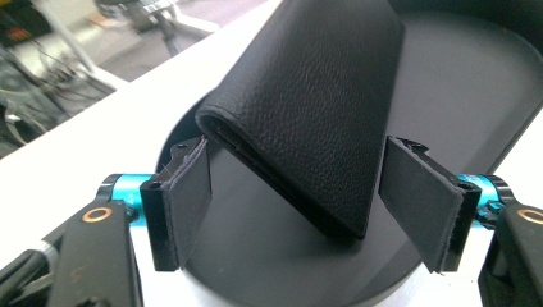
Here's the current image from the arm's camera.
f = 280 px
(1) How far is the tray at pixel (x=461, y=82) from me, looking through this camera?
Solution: 19.8 cm
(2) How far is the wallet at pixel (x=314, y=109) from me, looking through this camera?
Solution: 12.6 cm
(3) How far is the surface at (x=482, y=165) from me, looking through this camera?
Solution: 15.4 cm
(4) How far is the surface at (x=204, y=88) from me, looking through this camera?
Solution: 25.6 cm
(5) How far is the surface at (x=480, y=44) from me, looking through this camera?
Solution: 21.8 cm
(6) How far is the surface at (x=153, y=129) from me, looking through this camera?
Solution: 22.0 cm
